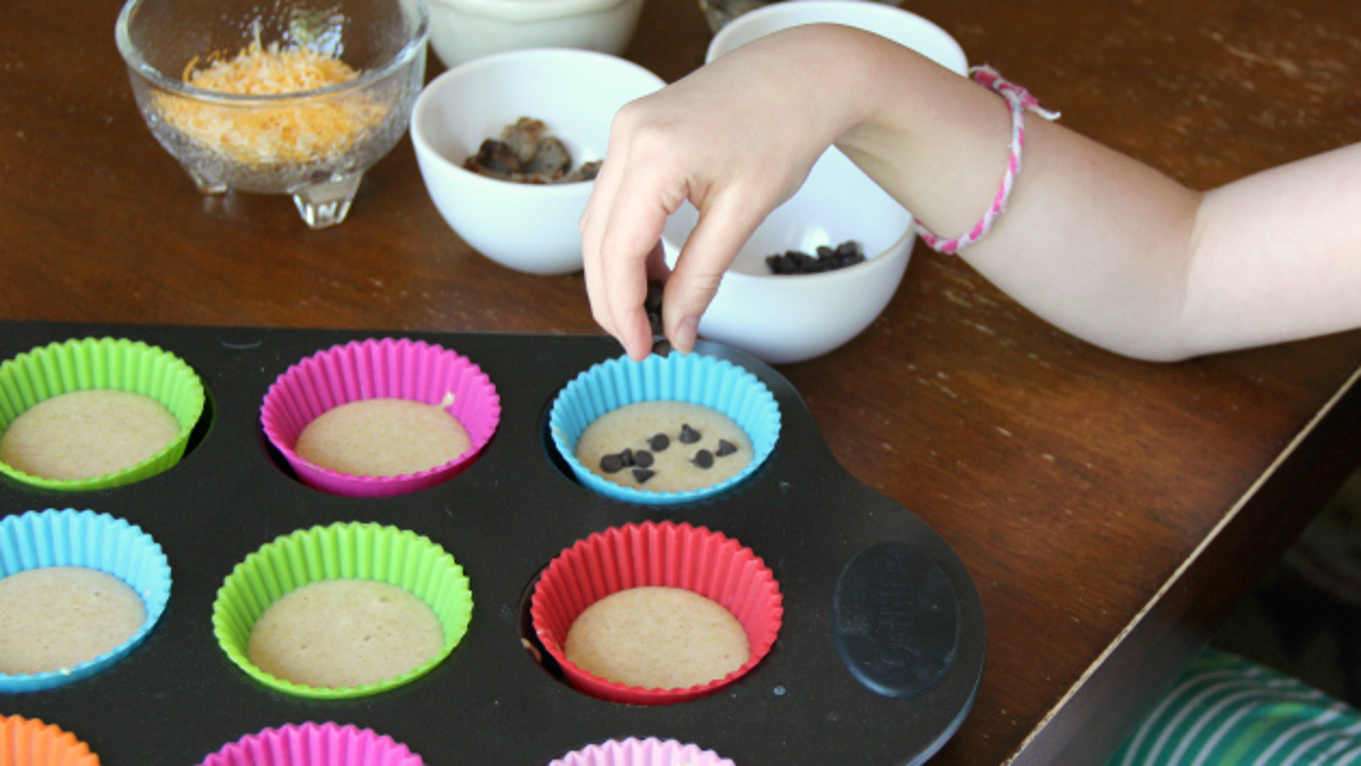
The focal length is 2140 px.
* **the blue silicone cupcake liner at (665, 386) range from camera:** 665 millimetres.
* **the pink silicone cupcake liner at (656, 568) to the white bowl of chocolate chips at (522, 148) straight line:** 188 millimetres.
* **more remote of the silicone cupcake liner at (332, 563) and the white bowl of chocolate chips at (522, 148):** The white bowl of chocolate chips.
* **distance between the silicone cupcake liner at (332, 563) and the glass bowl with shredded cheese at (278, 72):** 204 millimetres.
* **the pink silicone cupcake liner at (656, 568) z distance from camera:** 612 millimetres.
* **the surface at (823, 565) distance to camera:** 600 millimetres.
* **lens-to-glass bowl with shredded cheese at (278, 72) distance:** 726 millimetres.
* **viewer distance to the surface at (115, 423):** 636 millimetres.
